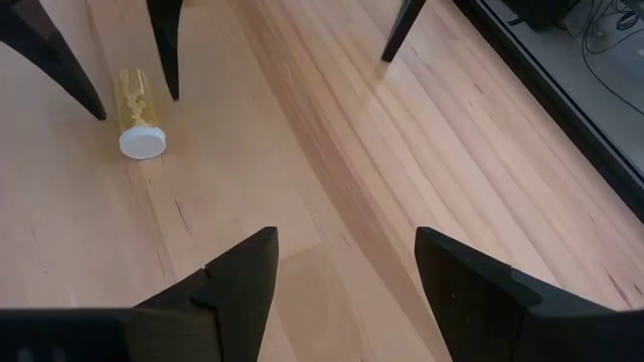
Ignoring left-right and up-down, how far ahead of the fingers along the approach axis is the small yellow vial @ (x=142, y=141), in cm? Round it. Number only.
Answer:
11
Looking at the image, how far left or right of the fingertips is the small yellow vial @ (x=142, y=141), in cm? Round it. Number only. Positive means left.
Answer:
12
